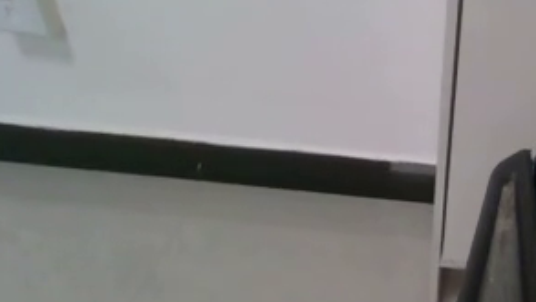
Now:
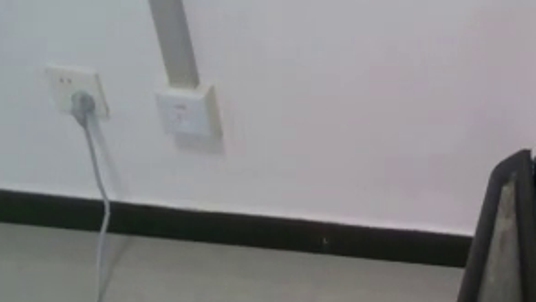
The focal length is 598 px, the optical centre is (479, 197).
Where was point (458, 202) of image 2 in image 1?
[330, 116]
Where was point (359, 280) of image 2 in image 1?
[227, 204]
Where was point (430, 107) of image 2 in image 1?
[283, 0]
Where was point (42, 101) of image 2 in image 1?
out of view
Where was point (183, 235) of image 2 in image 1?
[40, 156]
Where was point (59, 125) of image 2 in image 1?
out of view
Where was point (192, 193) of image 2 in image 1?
[44, 107]
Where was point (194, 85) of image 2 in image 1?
out of view
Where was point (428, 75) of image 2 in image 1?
out of view
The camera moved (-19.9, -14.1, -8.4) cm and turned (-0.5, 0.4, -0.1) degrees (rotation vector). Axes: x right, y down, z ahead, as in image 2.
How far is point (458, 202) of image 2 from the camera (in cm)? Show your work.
Match in image 1: (330, 116)
Lens distortion: small
Without the rotation = (330, 116) rotated by (0.5, -0.4, 0.1) degrees = (326, 110)
Parallax in x = 326 - 458 = -132 px
Pixels from centre = 326 - 479 = -153 px
Depth = (focal length * move right - pixels from centre * move ahead) / parallax = (598 * (-19.9) - (-153) * (-8.4)) / (-132) = (-11900.2 - 1285.2) / (-132) = -13185.4 / (-132) = 99.9 cm
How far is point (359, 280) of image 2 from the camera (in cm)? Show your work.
Match in image 1: (227, 204)
Lens distortion: small
Without the rotation = (227, 204) rotated by (0.5, -0.4, 0.1) degrees = (222, 198)
Parallax in x = 222 - 359 = -137 px
Pixels from centre = 222 - 479 = -257 px
Depth = (focal length * move right - pixels from centre * move ahead) / parallax = (598 * (-19.9) - (-257) * (-8.4)) / (-137) = (-11900.2 - 2158.8) / (-137) = -14059 / (-137) = 102.6 cm
